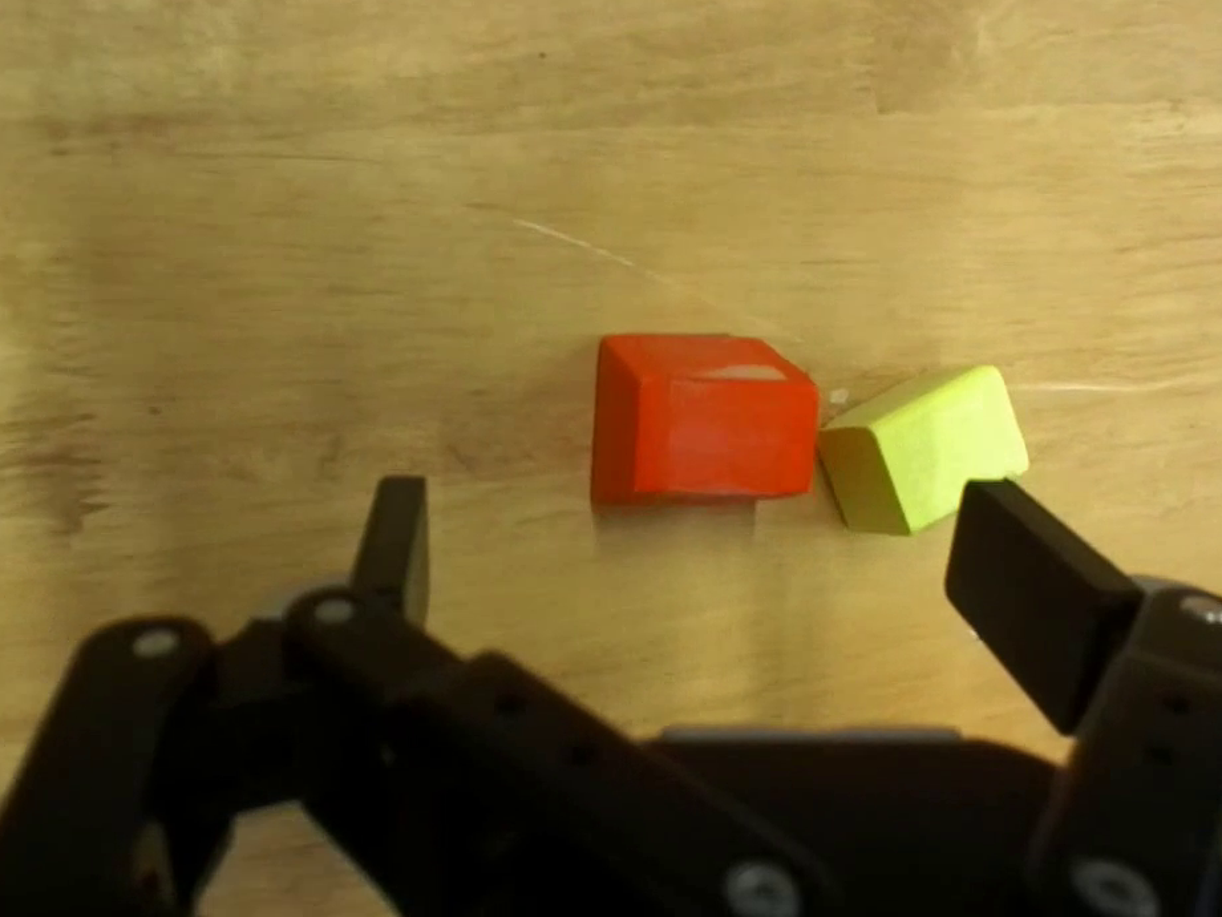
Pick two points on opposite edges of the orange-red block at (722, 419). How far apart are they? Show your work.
True size ≈ 4.7 cm
Endpoints: (595, 419), (817, 419)
Size in the image = 817 - 595 = 222 px
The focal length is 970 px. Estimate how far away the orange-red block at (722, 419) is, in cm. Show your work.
Distance from the camera = focal length × true size / size in the image = 970 × 4.7 / 222 = 20.5 cm
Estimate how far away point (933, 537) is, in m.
0.253
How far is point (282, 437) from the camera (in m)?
0.211
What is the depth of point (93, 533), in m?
0.205
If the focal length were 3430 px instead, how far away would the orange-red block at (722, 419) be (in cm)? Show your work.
Distance from the camera = focal length × true size / size in the image = 3430 × 4.7 / 222 = 72.6 cm
